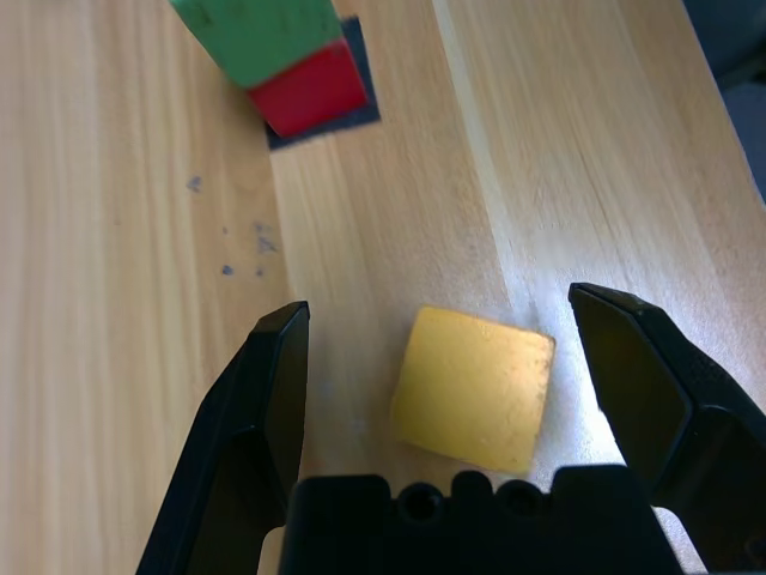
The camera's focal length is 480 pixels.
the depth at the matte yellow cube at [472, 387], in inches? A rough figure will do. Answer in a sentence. In camera coordinates, the matte yellow cube at [472, 387] has a depth of 5 in.
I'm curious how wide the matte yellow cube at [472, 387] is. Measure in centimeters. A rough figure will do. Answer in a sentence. Side to side, the width of the matte yellow cube at [472, 387] is about 4 cm.
